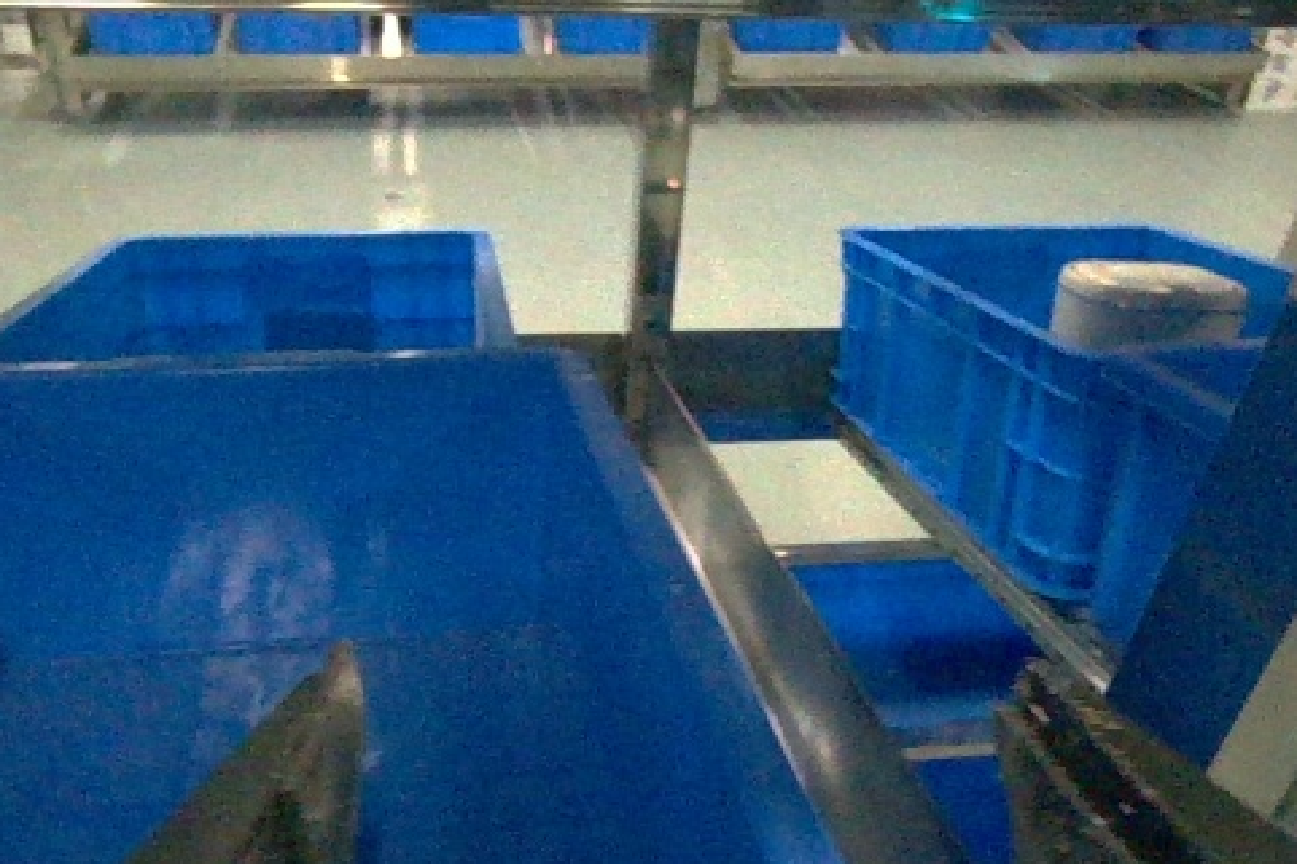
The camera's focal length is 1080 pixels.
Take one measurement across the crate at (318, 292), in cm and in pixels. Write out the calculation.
Real size ≈ 33.2 cm
Edges: (26, 301), (502, 287)
Size in the image = √((502 - 26)² + (301 - 287)²) = 476 px
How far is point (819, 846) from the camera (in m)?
0.26
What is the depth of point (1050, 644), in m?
0.71
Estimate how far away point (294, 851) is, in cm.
8.6
